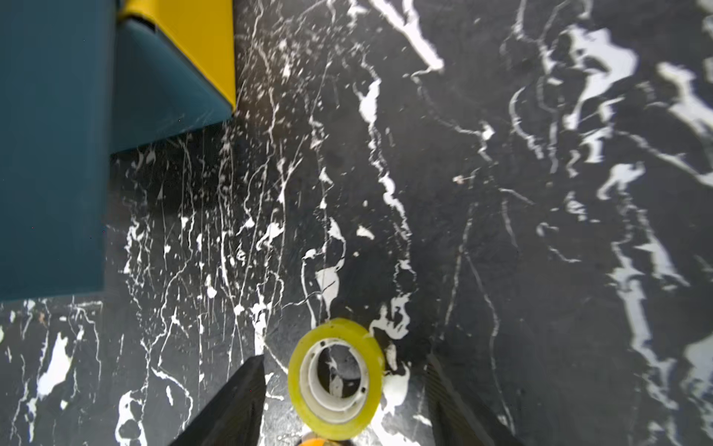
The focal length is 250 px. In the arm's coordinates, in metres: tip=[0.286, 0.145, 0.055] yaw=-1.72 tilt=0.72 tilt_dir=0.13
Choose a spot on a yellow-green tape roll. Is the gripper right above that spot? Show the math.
Yellow-green tape roll: pixel (335, 327)
Spot straight below the gripper: (360, 351)
Error right in the image ≈ -0.014 m
Error up in the image ≈ 0.009 m
Image right, in the arm's axes = (cos(yaw), sin(yaw)) = (cos(-1.72), sin(-1.72)) = (-0.149, -0.989)
Image up, in the arm's axes = (-sin(yaw), cos(yaw)) = (0.989, -0.149)
Move = error right × image right + error up × image up = -0.014 × (-0.149, -0.989) + 0.009 × (0.989, -0.149) = (0.011, 0.013) m
Goal = tip + move = (0.286, 0.145) + (0.011, 0.013) = (0.297, 0.158) m
Length of the move = √(0.011² + 0.013²) = 0.017 m
Lined up (within 0.02 m)? 0.017 < 0.02, so yes
